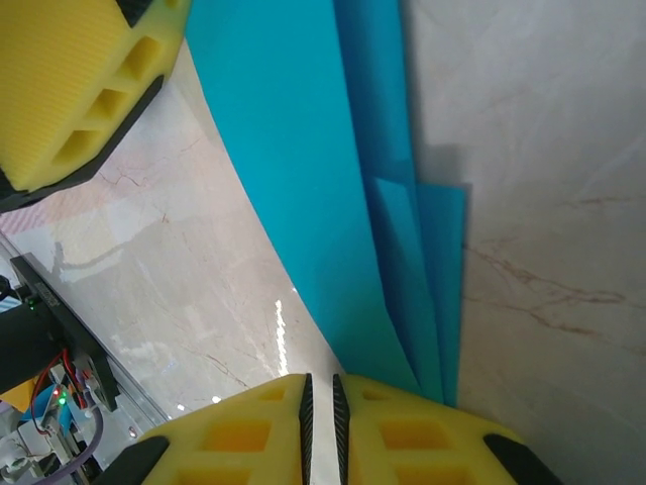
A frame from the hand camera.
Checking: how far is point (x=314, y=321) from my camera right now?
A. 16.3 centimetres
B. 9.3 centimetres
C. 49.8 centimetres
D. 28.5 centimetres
B
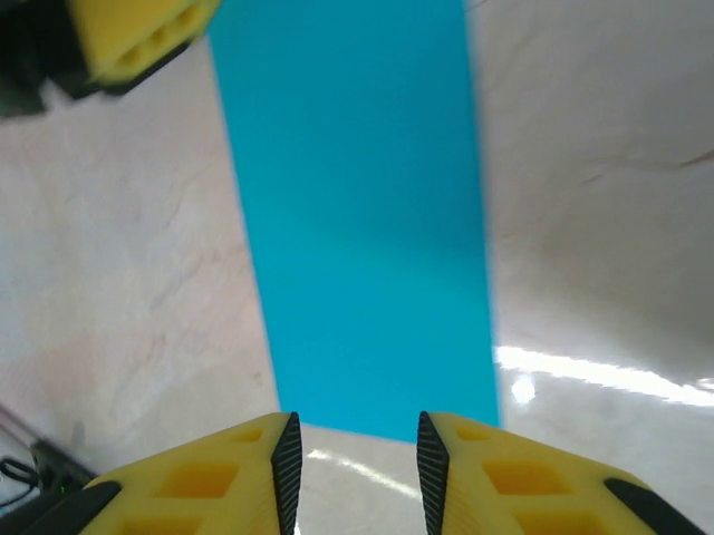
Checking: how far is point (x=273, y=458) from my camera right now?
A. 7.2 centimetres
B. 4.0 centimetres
A
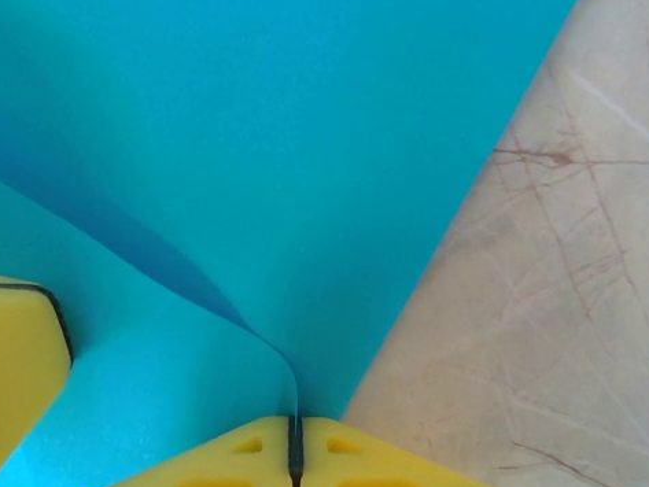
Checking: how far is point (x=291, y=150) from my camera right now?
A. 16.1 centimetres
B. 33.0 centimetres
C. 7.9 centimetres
C
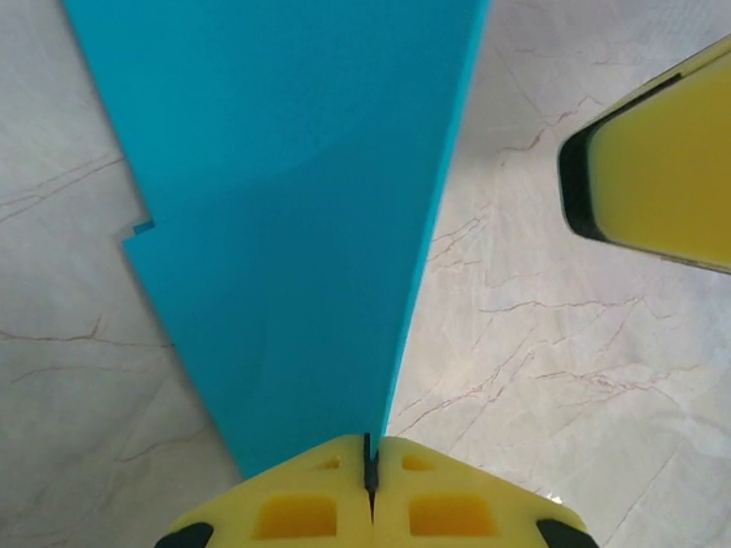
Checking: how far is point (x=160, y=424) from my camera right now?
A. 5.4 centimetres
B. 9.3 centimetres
B
